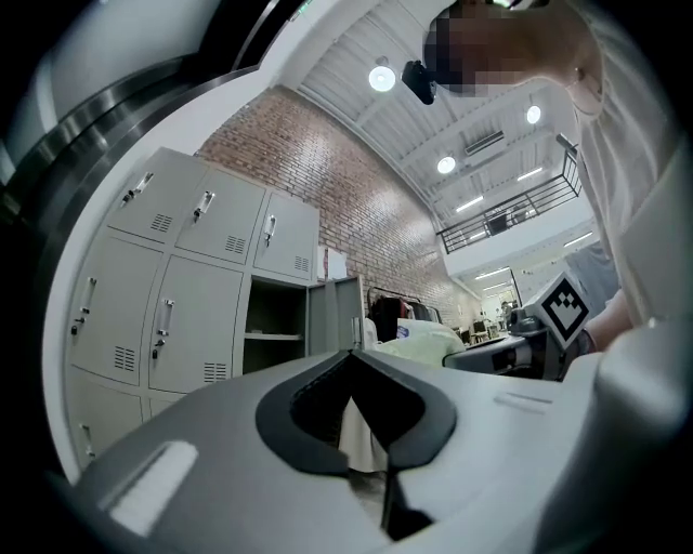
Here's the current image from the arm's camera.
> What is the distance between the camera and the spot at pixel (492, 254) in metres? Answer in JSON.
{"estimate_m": 3.478}
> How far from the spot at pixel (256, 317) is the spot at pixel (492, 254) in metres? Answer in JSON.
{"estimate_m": 5.150}
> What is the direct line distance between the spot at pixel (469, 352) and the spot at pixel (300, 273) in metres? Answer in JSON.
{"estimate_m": 0.663}
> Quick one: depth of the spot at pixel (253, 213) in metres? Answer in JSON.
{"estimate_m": 0.632}
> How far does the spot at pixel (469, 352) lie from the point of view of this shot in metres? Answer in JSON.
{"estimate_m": 0.159}
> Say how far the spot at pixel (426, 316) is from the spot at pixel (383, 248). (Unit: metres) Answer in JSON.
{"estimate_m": 1.093}
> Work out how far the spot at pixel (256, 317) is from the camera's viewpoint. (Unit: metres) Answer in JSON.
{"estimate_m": 0.779}
